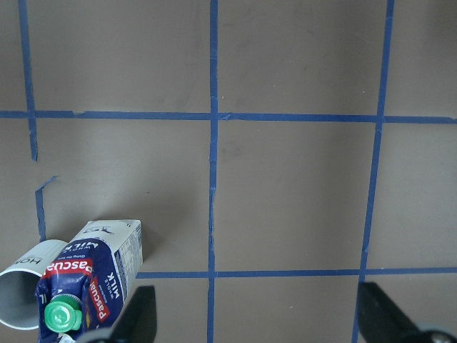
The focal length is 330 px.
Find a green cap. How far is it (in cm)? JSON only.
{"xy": [62, 314], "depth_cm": 29.2}
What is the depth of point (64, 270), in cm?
31.2
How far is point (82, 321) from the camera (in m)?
0.297
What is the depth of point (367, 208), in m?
0.495
